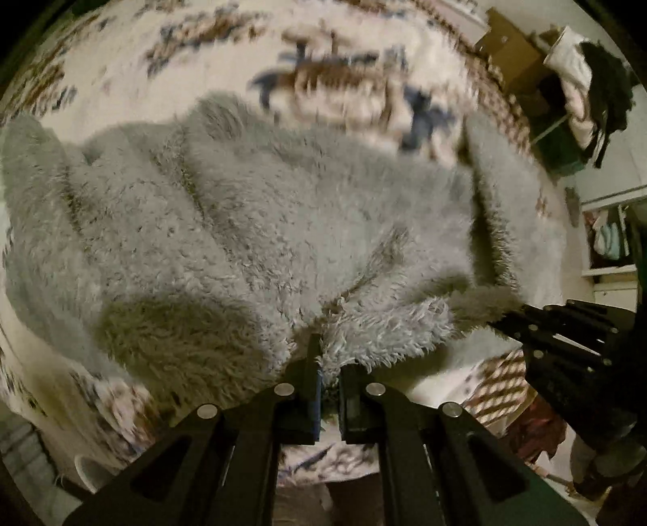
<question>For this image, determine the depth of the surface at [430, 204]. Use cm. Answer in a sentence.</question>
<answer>Relative to the camera, the surface at [430, 204] sits at a depth of 19.5 centimetres.</answer>
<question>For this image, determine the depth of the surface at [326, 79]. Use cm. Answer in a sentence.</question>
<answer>From the look of it, the surface at [326, 79] is 24.9 centimetres from the camera.</answer>
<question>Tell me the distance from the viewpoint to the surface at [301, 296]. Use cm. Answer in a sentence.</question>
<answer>The camera is separated from the surface at [301, 296] by 17.3 centimetres.</answer>
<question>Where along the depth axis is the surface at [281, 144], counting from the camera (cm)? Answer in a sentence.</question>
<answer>The camera depth at the surface at [281, 144] is 18.9 centimetres.</answer>
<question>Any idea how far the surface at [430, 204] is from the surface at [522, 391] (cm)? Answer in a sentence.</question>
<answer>Measured point to point, the surface at [430, 204] and the surface at [522, 391] are 43.8 centimetres apart.</answer>
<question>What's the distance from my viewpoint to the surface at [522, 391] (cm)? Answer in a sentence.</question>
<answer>The surface at [522, 391] lies at roughly 33.1 centimetres from the camera.</answer>
